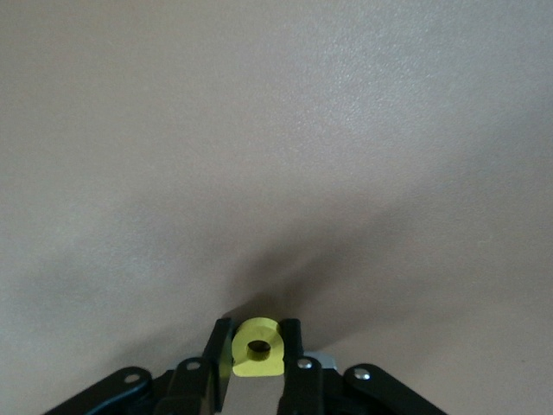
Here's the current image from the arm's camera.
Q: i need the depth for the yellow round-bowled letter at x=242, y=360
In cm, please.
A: ~14.9 cm
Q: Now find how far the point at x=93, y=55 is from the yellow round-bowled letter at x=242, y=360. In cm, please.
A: ~14.6 cm
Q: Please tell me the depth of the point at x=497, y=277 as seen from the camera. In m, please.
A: ~0.147 m
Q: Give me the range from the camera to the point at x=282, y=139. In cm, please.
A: ~14.2 cm
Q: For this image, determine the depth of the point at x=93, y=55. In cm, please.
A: ~14.0 cm
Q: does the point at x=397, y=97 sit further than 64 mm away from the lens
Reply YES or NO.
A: YES
